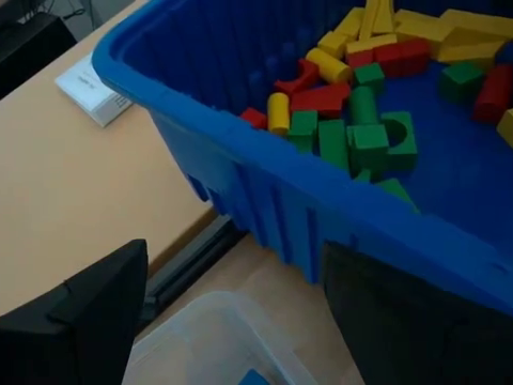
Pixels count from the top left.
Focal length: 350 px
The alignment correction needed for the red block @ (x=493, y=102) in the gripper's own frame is 28.9 centimetres to the right and 2.5 centimetres up.
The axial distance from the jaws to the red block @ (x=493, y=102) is 27.5 centimetres.
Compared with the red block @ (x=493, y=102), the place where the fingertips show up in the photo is lower.
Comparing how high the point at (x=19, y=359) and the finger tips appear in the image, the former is lower.
